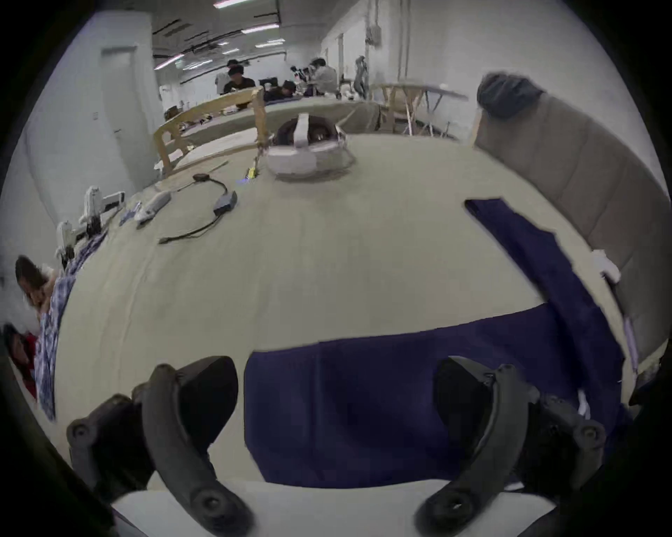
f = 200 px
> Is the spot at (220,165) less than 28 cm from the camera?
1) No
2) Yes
1
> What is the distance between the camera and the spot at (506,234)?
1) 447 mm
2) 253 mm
2
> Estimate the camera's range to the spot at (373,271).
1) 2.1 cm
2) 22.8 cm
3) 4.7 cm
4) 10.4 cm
2
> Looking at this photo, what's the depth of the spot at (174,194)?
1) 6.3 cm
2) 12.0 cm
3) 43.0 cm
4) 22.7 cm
3
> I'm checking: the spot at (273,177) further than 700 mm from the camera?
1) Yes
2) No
2
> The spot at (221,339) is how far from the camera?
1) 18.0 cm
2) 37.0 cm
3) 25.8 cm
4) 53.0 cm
1
